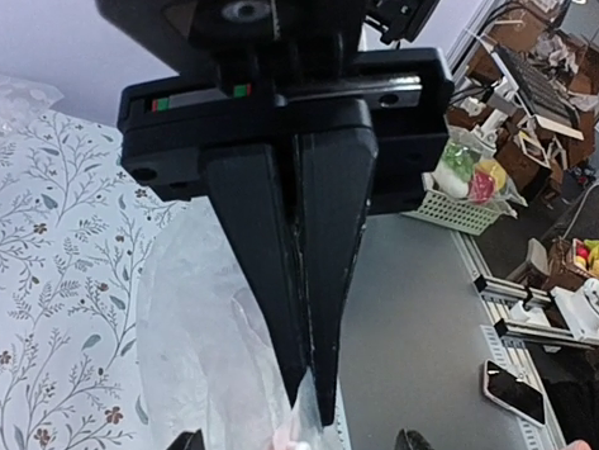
Next: depth of the surface at (404, 309) minus depth of the surface at (370, 173). Report lengths in inches. Just the number.
21.8
Compute the norm of the vector from the surface at (443, 237) to the surface at (58, 166). Report lengths in inches. Just the number.
29.7
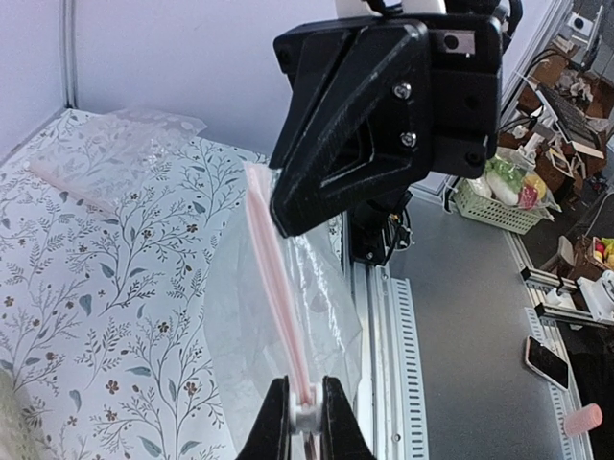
Compute the norm of the vector from the surface at (297, 406) to the surface at (141, 264). Report lengths in inches. Just the number.
16.8
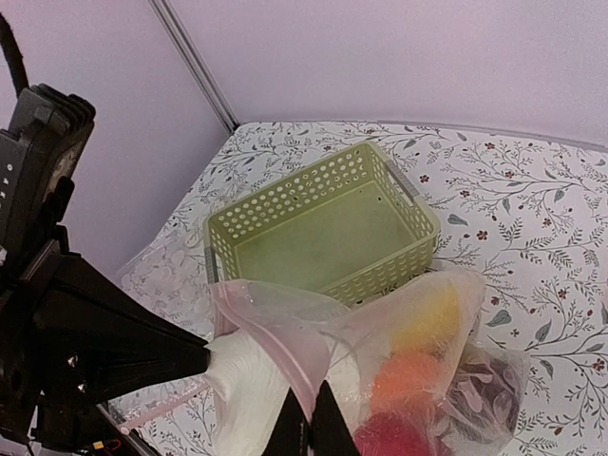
Compute the norm of the vector from the surface at (316, 23) to the surface at (574, 272). Report lengths in inches. Just the number.
23.1
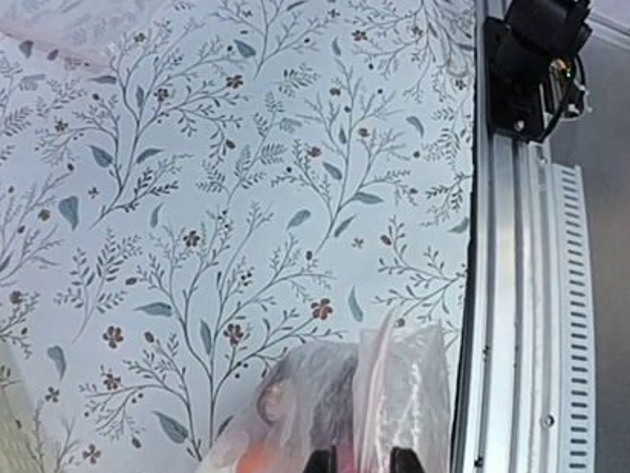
Compute the norm of the vector from the surface at (121, 94) to the surface at (584, 72). Report lengths in inches. Just the number.
22.7
